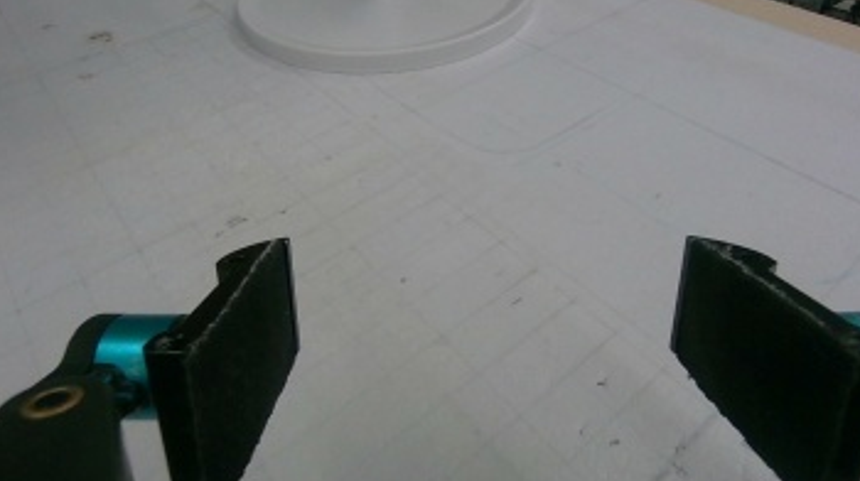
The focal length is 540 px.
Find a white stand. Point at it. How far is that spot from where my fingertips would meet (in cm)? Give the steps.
Where the fingertips would meet: at (471, 281), depth ~ 11.2 cm
White stand: at (337, 23), depth ~ 34.5 cm
Ahead = object depth - fingertip depth = 34.5 - 11.2 = 23.3 cm
Right of the fingertips ~ -6.8 cm
Down from the fingertips ~ -15.3 cm
Total distance = sqrt(ahead**2 + right**2 + down**2) = sqrt(23.3**2 + (-6.8)**2 + (-15.3)**2) = 28.7 cm
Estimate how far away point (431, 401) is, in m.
0.17
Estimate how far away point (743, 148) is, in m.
0.25
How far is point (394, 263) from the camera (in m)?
0.21
